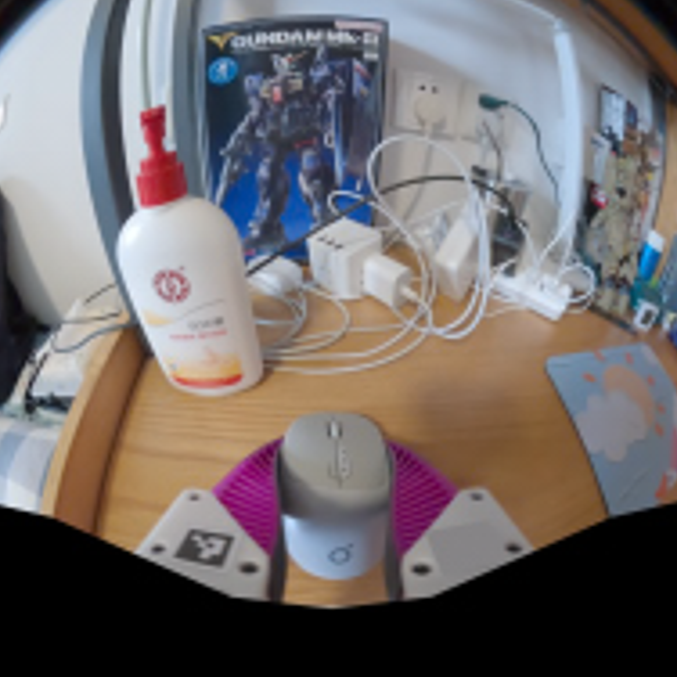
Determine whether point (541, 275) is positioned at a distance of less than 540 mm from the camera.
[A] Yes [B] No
[A]
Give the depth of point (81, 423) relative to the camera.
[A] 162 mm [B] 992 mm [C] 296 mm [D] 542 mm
[A]
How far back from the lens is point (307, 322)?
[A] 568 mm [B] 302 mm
[B]
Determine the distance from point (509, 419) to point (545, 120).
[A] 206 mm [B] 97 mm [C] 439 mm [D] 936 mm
[C]
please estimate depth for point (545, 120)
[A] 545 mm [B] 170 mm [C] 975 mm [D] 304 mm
[D]
